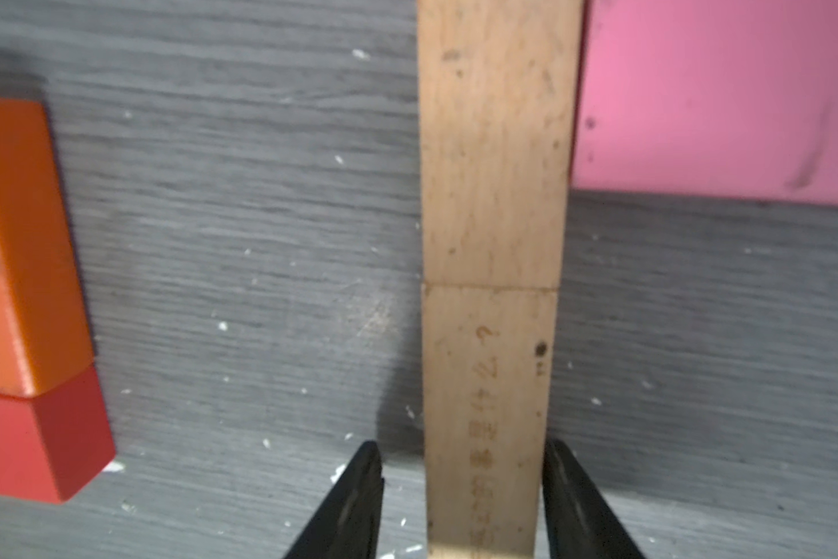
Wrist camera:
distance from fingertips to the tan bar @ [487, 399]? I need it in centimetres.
3.5

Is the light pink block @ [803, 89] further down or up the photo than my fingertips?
up

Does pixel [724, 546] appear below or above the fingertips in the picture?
below

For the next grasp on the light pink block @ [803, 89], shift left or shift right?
right

